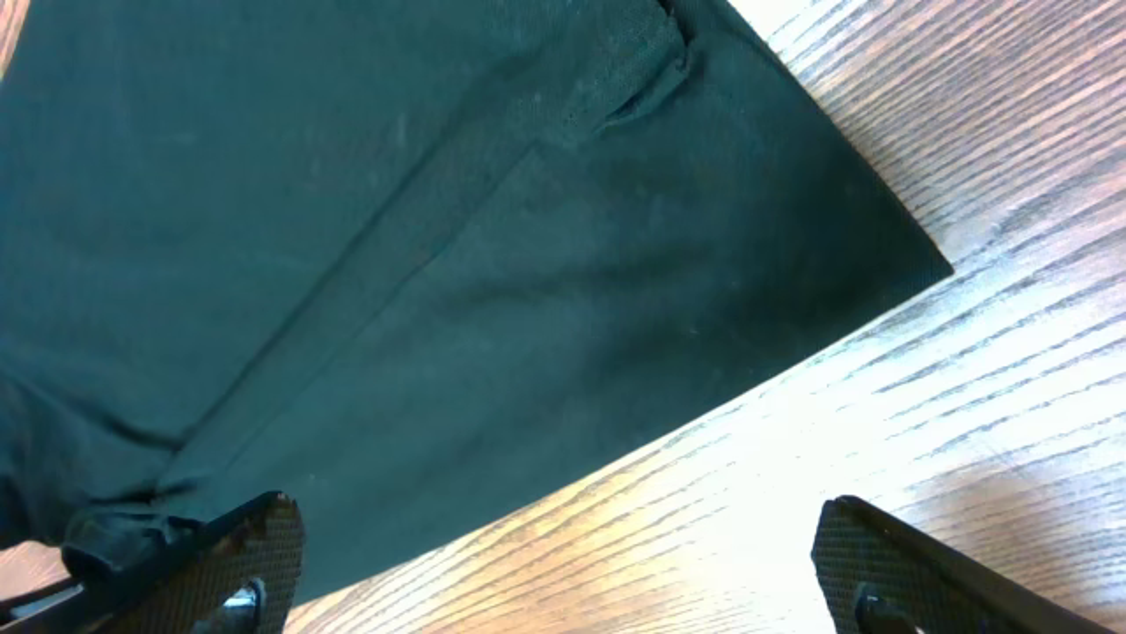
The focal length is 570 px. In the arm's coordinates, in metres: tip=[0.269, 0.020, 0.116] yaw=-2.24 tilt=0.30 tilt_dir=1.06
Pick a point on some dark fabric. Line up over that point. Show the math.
Dark fabric: pixel (424, 238)
Spot straight below the gripper: (664, 260)
Gap right in the picture ≈ -0.094 m
Gap up in the picture ≈ -0.003 m
Picture right, in the arm's axes = (cos(yaw), sin(yaw)) = (cos(-2.24), sin(-2.24)) = (-0.620, -0.784)
Picture up, in the arm's axes = (-sin(yaw), cos(yaw)) = (0.784, -0.620)
Move = gap right · picture right + gap up · picture up = -0.094 · (-0.620, -0.784) + (-0.003) · (0.784, -0.620) = (0.056, 0.076) m
New position = tip + move = (0.269, 0.020) + (0.056, 0.076) = (0.325, 0.096) m
Distance to move = √(0.056² + 0.076²) = 0.094 m
Already lined up (within 0.02 m)? 0.094 ≥ 0.02, so no
